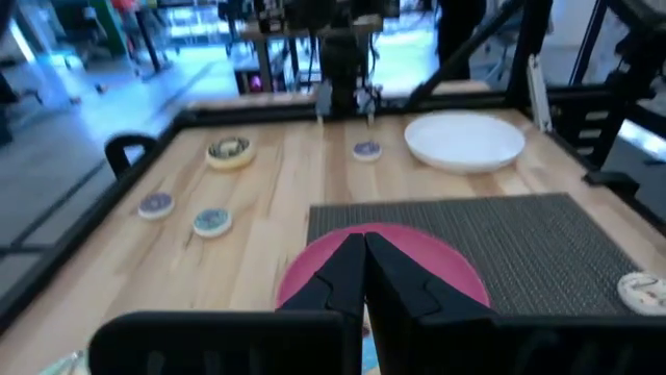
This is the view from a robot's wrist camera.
> Compute the depth of pixel (286, 68) in camera coordinates. Answer in m.
Somewhere near 3.3 m.
> pixel (142, 50) further from lens than pixel (584, 232)
(yes/no)
yes
> Find the distance between pixel (56, 316) and the camera. Answer in m.
That's 0.4 m.
> How far does pixel (632, 50) lie from the point of view of this shot, in m?
Depth: 0.7 m.
